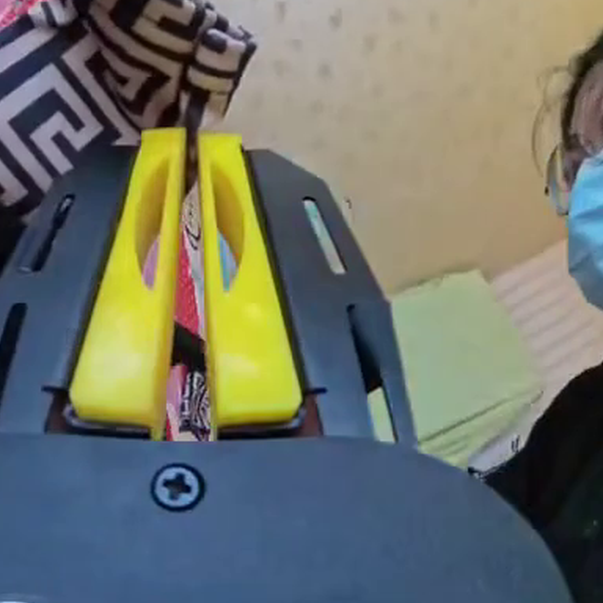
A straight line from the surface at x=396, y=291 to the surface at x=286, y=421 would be 8.8 ft long.
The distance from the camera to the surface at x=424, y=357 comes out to 8.2 ft.
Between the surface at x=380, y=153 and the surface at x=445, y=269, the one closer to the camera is the surface at x=380, y=153.
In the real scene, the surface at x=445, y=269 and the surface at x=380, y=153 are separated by 3.6 ft, point to point.
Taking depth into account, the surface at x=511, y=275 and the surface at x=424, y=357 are 3.2 ft apart.
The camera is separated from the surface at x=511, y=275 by 9.7 ft.
